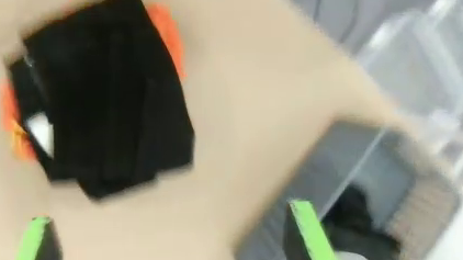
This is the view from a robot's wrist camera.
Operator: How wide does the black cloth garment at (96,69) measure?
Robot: Approx. 0.141 m
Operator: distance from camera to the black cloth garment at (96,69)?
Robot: Approx. 0.379 m
